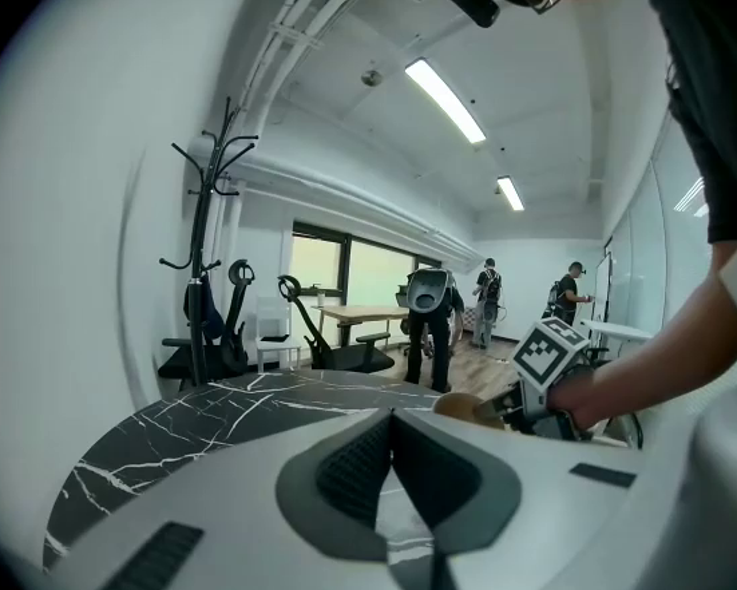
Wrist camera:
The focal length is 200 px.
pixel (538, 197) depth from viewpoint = 3.28 metres
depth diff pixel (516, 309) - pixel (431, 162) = 0.65 metres
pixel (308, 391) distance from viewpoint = 0.49 metres
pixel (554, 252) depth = 3.22 metres
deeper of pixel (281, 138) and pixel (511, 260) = pixel (511, 260)
